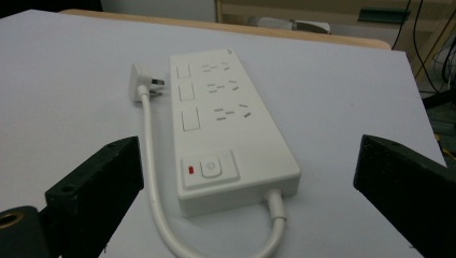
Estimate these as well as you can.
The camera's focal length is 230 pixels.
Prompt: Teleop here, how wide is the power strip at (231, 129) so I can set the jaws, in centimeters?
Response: 8.3 cm

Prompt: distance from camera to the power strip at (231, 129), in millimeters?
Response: 194 mm

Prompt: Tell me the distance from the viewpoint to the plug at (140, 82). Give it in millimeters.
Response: 249 mm

